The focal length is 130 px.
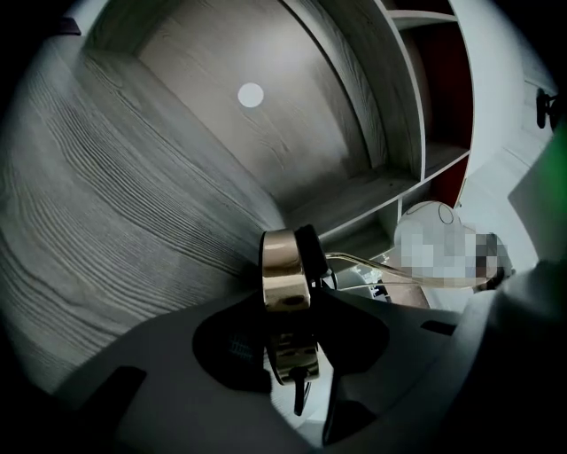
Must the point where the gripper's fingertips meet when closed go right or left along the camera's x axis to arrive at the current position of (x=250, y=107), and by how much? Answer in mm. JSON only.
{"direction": "left", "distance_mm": 82}

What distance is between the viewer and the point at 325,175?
1.133 ft

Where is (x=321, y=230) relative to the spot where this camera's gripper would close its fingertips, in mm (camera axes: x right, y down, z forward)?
(82, -40, 221)

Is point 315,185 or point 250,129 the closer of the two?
point 250,129

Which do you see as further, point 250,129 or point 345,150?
point 345,150

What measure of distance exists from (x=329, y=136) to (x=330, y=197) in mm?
173

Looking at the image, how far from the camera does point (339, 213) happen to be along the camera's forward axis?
0.329 meters

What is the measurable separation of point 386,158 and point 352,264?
38.3 cm

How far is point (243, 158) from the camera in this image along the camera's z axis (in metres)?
0.300

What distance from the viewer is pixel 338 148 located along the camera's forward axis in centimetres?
29.4

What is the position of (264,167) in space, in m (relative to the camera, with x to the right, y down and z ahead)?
(-0.054, -0.146, 0.321)

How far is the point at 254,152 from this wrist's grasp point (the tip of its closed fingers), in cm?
30.3

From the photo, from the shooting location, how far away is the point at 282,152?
29.9cm

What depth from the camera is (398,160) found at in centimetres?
26.9

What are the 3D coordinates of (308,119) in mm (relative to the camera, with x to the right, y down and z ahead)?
(50, -231, 246)

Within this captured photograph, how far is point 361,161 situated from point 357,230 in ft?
0.955

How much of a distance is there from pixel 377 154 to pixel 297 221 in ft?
0.973

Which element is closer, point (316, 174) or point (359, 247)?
point (316, 174)

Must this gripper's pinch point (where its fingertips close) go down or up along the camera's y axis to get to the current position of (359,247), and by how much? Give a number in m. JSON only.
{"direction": "down", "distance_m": 0.040}

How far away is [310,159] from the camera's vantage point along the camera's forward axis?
313mm

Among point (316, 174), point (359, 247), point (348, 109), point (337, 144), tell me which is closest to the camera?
point (348, 109)

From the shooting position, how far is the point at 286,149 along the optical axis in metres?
0.293

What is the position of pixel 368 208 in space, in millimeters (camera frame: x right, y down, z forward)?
(195, -38, 286)

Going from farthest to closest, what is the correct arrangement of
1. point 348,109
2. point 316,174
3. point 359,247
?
point 359,247 > point 316,174 > point 348,109

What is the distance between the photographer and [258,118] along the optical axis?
239mm

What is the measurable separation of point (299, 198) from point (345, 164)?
0.161 metres
